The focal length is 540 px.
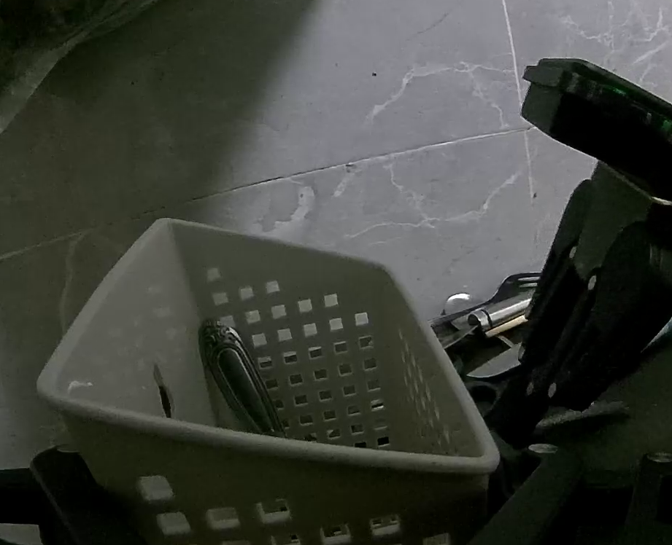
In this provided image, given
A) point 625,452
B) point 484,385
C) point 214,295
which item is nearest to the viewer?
point 214,295

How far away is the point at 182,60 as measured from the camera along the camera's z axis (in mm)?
347

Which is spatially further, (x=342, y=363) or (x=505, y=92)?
(x=505, y=92)

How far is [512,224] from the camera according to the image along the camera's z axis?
42.4 cm

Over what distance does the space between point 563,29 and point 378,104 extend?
0.168 m

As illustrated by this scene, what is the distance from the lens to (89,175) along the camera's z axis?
36.2cm

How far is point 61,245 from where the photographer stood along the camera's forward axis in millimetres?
375

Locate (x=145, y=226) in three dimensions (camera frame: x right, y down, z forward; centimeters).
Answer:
(-13.7, -3.4, 38.1)

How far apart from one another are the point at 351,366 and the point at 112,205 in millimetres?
260

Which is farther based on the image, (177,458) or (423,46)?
(423,46)

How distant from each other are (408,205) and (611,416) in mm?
210

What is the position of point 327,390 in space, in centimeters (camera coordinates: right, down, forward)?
(-0.3, 4.2, 19.2)

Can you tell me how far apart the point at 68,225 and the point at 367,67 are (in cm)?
24.6

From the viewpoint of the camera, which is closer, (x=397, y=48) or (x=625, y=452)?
(x=625, y=452)

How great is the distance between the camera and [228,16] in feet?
1.121

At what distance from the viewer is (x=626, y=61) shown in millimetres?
394

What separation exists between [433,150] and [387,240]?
0.076 metres

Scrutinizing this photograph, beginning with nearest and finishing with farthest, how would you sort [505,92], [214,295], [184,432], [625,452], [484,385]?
[184,432]
[214,295]
[625,452]
[484,385]
[505,92]

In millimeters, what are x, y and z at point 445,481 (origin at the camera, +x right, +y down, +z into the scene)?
(20, 37, 90)

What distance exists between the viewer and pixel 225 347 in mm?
182

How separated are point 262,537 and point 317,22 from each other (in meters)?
0.342

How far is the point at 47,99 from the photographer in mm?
338

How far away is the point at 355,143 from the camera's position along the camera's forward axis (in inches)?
15.19
